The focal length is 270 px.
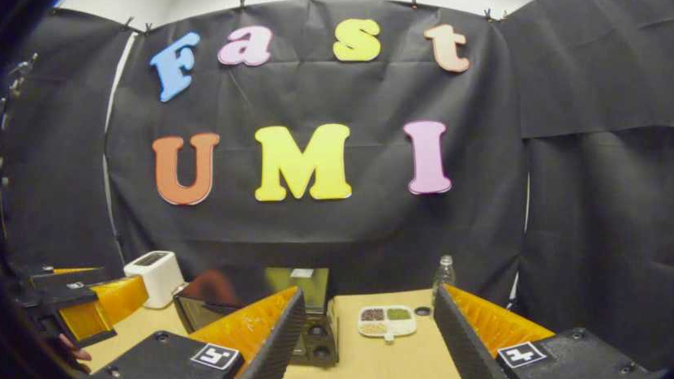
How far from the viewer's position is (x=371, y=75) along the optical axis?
929mm

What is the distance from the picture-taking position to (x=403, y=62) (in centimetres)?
93.5

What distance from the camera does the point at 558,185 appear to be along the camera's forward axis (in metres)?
0.708

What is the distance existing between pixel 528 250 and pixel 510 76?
90.4 centimetres

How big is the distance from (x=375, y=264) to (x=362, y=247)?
0.307 feet

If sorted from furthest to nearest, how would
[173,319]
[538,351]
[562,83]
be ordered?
[562,83] → [173,319] → [538,351]

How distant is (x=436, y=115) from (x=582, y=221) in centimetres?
72.4

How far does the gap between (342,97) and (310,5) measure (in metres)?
0.599

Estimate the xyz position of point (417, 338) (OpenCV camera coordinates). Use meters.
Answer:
(0.190, 0.427, 0.533)

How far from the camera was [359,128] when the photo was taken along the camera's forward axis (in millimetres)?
933

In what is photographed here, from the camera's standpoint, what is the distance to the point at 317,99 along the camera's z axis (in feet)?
3.042

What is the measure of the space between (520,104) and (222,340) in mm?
1291

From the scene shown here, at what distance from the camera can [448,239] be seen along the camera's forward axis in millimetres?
900

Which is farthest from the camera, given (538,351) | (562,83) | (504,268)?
(504,268)

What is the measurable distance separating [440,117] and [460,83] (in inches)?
8.65

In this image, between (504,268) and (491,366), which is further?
(504,268)

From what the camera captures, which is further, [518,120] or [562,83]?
[518,120]

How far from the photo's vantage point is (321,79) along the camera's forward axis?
36.40 inches

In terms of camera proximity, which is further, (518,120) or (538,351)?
(518,120)

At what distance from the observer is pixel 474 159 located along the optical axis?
0.914 meters

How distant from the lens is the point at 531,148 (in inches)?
33.50

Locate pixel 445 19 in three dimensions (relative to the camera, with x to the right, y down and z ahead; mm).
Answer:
(509, -977, 947)

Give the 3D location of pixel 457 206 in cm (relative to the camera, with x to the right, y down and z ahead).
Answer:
(45.4, 7.4, 90.5)
